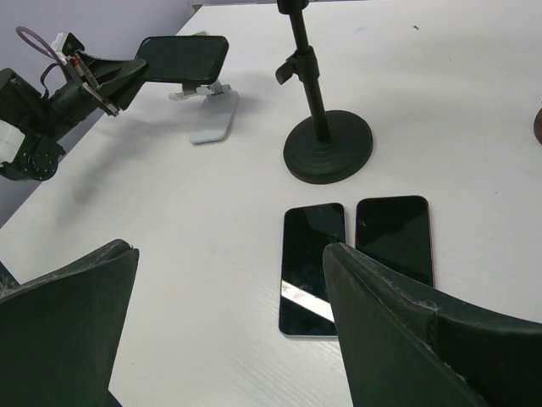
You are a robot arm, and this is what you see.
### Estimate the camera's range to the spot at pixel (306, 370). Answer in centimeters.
Estimated at 34.3 cm.

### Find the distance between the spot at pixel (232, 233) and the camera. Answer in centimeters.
Approximately 45.7 cm.

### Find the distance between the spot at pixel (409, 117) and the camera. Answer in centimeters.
Estimated at 46.6 cm.

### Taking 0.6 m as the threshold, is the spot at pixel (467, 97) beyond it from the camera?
no

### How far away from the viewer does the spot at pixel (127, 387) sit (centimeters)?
I'd say 38.9 cm.

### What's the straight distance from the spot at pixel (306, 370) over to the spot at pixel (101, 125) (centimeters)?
Close to 61.9 cm.

